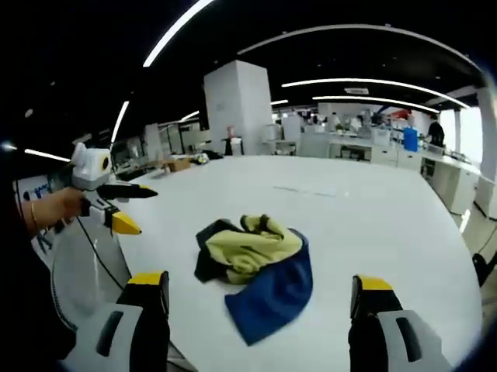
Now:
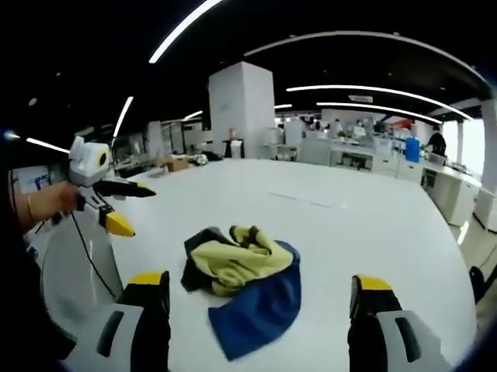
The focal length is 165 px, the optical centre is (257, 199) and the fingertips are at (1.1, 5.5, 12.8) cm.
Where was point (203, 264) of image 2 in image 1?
[217, 253]
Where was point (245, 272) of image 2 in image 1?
[258, 257]
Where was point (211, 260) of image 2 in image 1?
[225, 249]
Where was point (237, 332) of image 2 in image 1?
[255, 317]
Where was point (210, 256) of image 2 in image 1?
[224, 245]
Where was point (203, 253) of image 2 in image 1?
[217, 241]
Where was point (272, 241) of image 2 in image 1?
[283, 227]
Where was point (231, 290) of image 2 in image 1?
[246, 276]
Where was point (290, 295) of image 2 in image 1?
[303, 277]
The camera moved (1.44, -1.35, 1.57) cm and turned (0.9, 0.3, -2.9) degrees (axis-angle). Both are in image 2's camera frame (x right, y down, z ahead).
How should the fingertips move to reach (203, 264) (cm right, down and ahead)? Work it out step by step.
Match in image 1: (217, 253)
Lens distortion: too large to triangulate
Depth by eye ≈ 22.7 cm
Right of the camera ≈ -8.2 cm
Down from the camera ≈ 9.9 cm
From the fingertips = (right, down, depth) − fingertips = (-8.2, 9.9, 22.7) − (1.1, 5.5, 12.8) = (-9.3, 4.4, 9.9) cm
Between the fingers? no
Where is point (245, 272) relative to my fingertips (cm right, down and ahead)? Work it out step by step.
Match in image 1: (258, 257)
Lens distortion: too large to triangulate
Depth by eye ≈ 22.5 cm
Right of the camera ≈ -1.8 cm
Down from the camera ≈ 10.7 cm
From the fingertips = (right, down, depth) − fingertips = (-1.8, 10.7, 22.5) − (1.1, 5.5, 12.8) = (-2.9, 5.2, 9.7) cm
Between the fingers? no
